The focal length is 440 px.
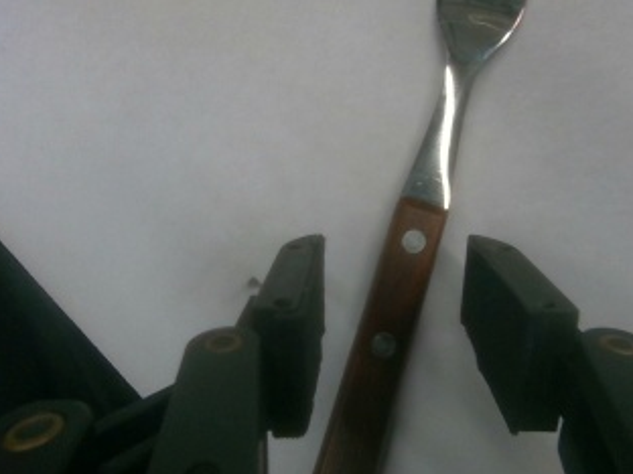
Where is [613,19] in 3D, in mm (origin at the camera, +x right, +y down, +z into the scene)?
(81, -60, 113)

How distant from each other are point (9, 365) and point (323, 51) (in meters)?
0.128

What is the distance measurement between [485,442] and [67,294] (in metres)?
0.124

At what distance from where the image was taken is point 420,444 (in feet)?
0.379

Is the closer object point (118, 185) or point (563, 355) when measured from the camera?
point (563, 355)

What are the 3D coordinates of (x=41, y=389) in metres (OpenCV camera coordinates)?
(-0.079, 0.044, 0.133)

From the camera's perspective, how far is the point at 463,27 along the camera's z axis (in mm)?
114

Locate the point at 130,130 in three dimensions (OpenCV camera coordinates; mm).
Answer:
(-54, -31, 133)

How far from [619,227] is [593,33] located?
0.177ft

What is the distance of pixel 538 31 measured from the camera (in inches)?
4.58

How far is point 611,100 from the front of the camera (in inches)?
4.42

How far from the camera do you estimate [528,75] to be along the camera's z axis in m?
0.116

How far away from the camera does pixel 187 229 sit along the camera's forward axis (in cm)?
12.9

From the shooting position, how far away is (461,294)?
0.378 ft

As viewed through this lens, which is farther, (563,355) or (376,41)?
(376,41)

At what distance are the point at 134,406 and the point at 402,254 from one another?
0.230 ft

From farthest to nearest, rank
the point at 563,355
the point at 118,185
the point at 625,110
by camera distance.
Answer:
the point at 118,185 → the point at 625,110 → the point at 563,355

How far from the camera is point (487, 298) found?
0.081 metres

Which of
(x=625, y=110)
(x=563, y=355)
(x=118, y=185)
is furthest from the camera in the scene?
(x=118, y=185)

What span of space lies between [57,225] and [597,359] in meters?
0.140

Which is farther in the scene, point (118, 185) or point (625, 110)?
point (118, 185)

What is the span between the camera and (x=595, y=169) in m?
0.112

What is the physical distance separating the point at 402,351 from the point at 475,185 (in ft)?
0.160
